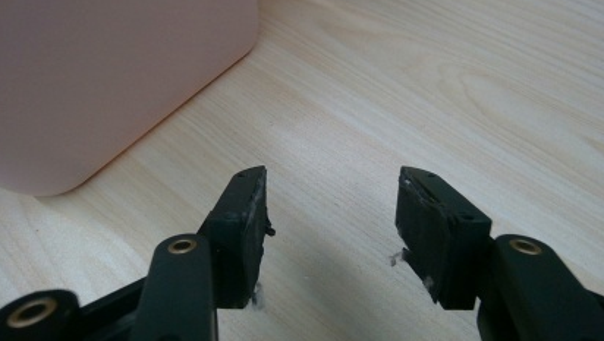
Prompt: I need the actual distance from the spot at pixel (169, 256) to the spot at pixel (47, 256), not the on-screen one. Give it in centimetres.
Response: It comes to 10.5 cm.

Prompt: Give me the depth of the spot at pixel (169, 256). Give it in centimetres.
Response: 6.3 cm.

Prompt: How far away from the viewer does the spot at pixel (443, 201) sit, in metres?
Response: 0.076 m or so.

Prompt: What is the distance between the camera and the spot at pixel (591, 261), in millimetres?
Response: 134 mm or so.

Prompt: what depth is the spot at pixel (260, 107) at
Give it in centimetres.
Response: About 16.8 cm from the camera.

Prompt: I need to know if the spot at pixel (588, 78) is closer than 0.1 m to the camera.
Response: No

